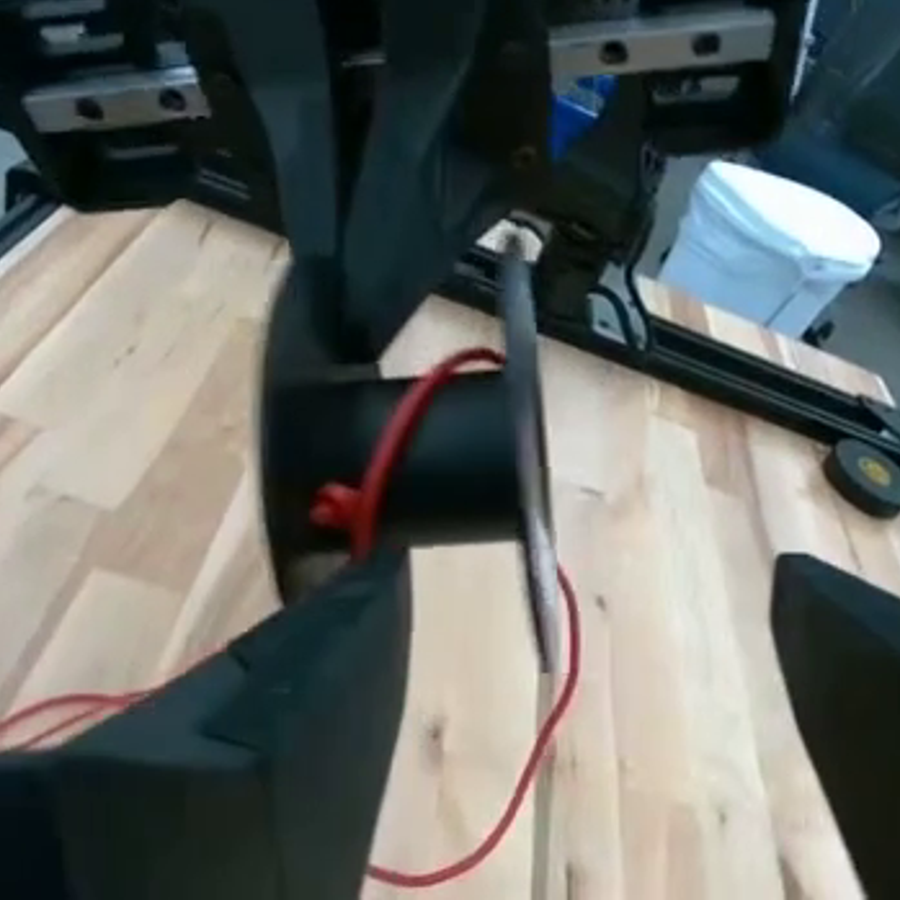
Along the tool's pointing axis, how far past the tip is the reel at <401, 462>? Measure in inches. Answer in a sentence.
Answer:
The axial distance from the jaws to the reel at <401, 462> is 0.5 inches.
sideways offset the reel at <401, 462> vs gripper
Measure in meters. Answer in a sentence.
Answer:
In the left-right direction, the reel at <401, 462> is displaced from the claw by 0.027 meters to the left.
